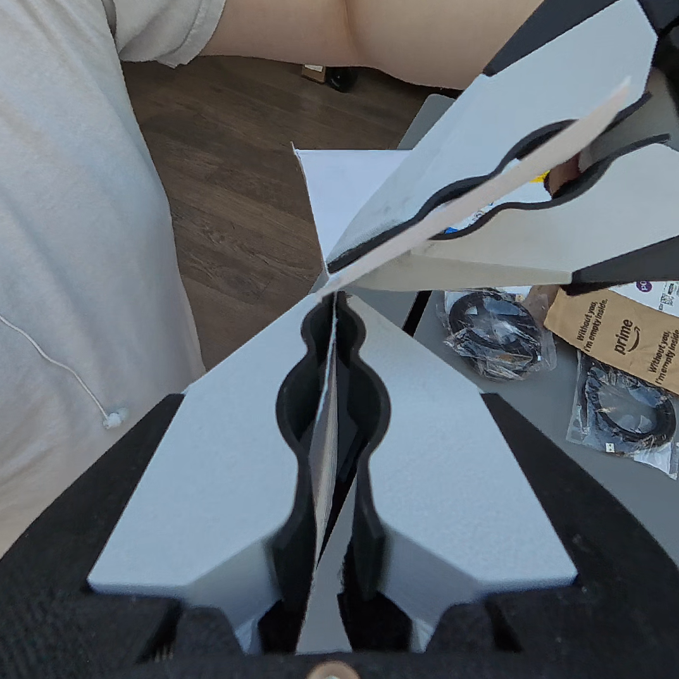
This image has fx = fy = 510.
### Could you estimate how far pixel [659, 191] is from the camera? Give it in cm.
roughly 13.2cm

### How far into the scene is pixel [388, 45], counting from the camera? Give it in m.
roughly 0.334m

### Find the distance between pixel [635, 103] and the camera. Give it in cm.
roughly 14.1cm

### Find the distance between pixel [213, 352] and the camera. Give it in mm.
roughly 1748mm

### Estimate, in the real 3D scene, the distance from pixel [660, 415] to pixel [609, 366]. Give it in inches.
roughly 3.7in

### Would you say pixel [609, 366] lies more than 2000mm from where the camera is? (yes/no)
no

